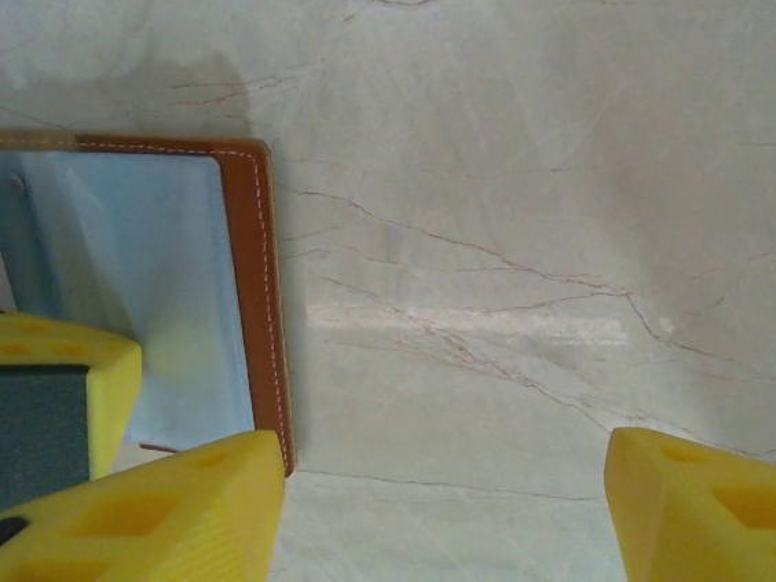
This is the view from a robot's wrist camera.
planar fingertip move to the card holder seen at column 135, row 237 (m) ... left 0.082, then up 0.013
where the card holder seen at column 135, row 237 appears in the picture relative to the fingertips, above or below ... above
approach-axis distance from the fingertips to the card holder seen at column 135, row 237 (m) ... 0.063
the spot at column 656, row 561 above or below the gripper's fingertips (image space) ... below
